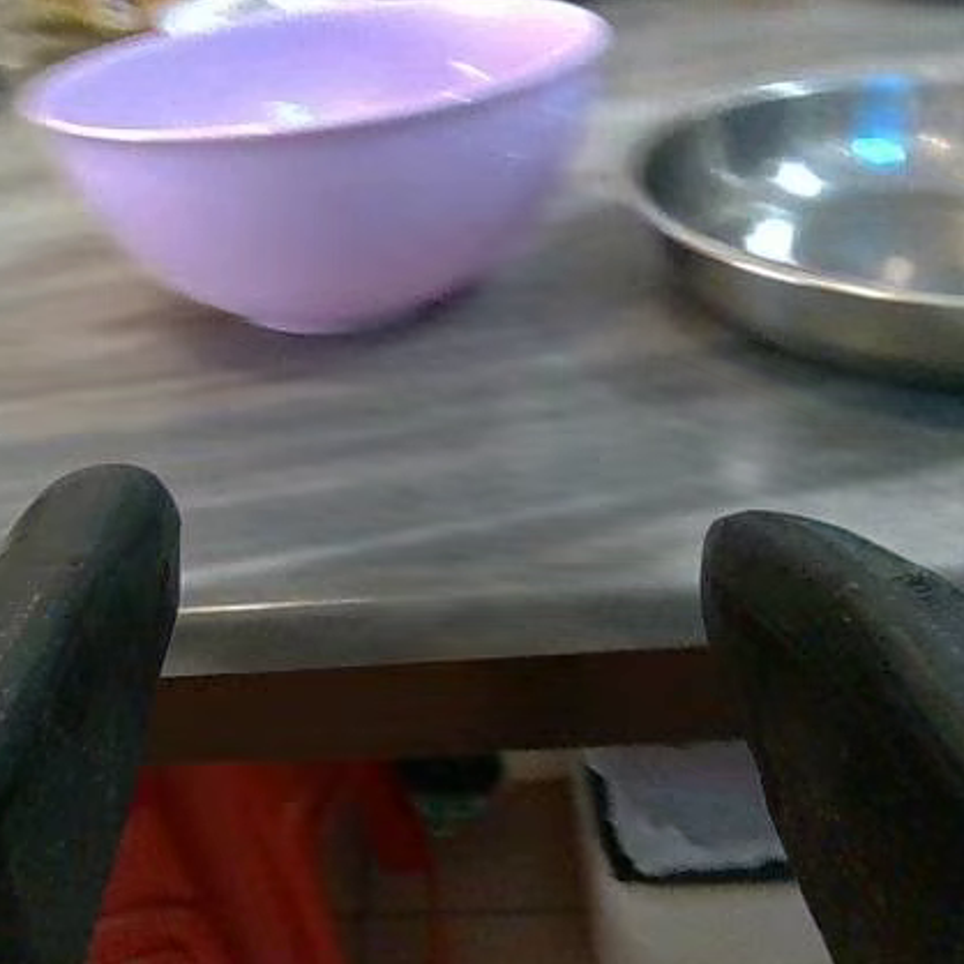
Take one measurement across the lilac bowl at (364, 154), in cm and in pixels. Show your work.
Actual size ≈ 11.9 cm
Edge pixels: (102, 221), (594, 96)
Size in the image = √((594 - 102)² + (221 - 96)²) = 508 px
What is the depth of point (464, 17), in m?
0.28
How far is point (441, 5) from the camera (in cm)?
28.2
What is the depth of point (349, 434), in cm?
21.2
